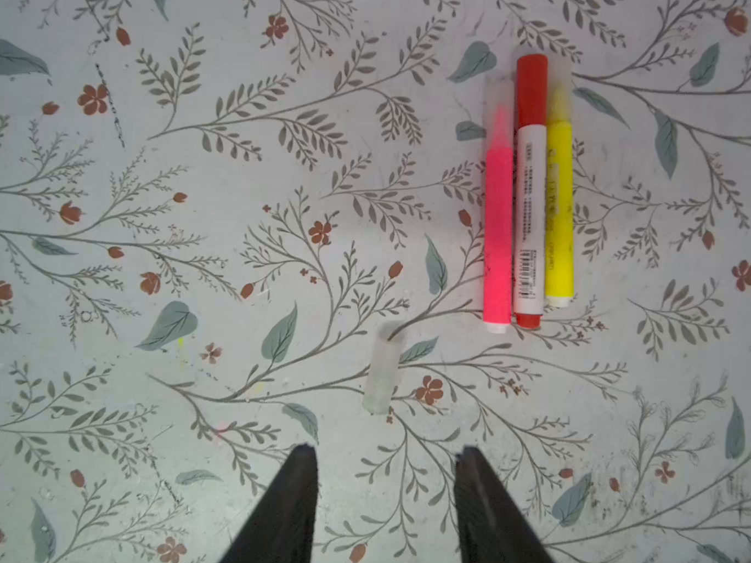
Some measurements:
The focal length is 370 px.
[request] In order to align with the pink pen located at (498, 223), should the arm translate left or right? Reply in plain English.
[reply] In the photo, the pink pen located at (498, 223) is found to the right of the gripper.
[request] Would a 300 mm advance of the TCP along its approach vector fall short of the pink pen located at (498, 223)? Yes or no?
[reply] No.
